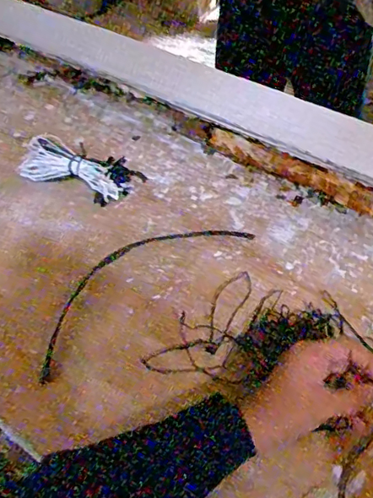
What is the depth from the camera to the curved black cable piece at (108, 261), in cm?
56.2
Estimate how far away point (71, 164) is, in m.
0.61
